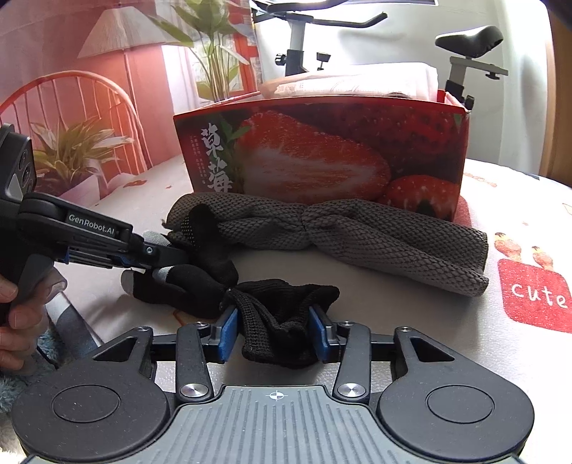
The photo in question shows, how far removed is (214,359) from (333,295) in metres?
0.087

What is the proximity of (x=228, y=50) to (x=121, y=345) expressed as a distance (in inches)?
33.44

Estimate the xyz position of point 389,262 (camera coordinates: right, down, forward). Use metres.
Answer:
(0.079, 0.009, 0.170)

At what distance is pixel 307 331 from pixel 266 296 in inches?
1.32

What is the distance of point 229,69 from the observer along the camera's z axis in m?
0.666

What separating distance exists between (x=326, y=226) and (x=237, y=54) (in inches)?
30.32

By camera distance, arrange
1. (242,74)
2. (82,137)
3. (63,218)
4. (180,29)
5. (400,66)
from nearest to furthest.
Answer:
(63,218) < (400,66) < (82,137) < (180,29) < (242,74)

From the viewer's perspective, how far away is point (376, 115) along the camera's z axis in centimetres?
16.6

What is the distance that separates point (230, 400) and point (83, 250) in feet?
0.552

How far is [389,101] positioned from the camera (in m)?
0.155

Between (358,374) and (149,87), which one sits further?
(149,87)

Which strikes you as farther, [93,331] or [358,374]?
[93,331]

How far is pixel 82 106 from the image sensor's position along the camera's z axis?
1.221ft

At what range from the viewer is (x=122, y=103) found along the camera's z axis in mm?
448

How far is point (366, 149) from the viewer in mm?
186

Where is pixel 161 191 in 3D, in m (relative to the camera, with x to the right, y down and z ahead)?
(-0.195, -0.100, 0.425)

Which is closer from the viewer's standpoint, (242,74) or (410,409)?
(410,409)

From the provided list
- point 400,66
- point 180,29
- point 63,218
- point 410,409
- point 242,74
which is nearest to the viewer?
point 410,409

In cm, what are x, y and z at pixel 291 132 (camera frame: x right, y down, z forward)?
(1.4, -9.9, 21.1)

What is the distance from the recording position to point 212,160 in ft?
0.918

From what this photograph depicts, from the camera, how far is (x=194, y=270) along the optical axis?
19.1 cm

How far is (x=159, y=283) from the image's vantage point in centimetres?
19.6

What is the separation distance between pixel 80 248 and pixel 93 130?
42.7 cm
